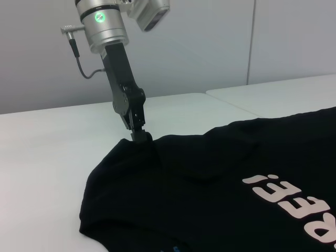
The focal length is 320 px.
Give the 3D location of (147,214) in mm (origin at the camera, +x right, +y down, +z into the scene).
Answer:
(-26, 95, 347)

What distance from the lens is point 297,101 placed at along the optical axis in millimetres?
787

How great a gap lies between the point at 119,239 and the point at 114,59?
0.810ft

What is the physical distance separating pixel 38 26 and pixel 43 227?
59.3 cm

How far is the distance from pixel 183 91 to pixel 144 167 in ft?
1.750

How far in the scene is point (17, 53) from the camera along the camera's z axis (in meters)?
0.781

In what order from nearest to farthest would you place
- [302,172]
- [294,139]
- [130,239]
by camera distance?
1. [130,239]
2. [302,172]
3. [294,139]

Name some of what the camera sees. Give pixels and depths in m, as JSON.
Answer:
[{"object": "cloth", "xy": [220, 184], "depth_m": 0.408}]

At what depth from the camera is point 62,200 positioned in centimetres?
38.5

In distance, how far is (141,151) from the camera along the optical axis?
486mm

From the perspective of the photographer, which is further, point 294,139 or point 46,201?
point 294,139

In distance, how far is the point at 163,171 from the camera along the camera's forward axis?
43.8 centimetres

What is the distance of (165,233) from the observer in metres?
0.317

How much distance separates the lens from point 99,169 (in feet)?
1.433

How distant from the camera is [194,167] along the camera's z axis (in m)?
0.450

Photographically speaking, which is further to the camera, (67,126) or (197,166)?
(67,126)

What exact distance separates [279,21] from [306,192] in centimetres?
70.7

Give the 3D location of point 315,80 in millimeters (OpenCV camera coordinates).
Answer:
(451, -144, 1003)
